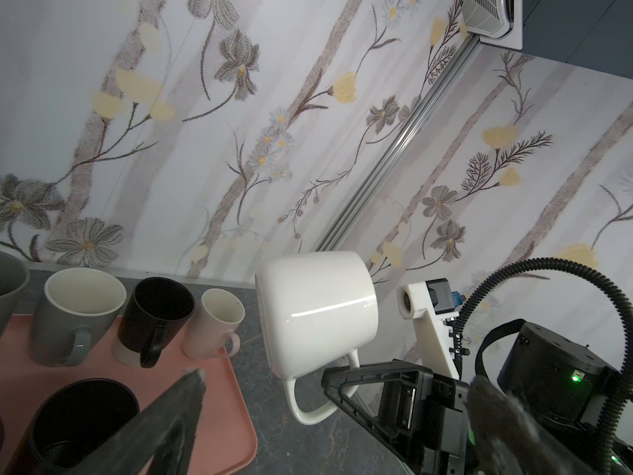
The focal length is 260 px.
**Question:** If the camera pans left, will the handle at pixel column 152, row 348 drift toward the middle of the frame?
**Answer:** yes

**Question:** To centre the mug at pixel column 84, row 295 by extending the frame, which side should I extend, left or right?
**Answer:** left

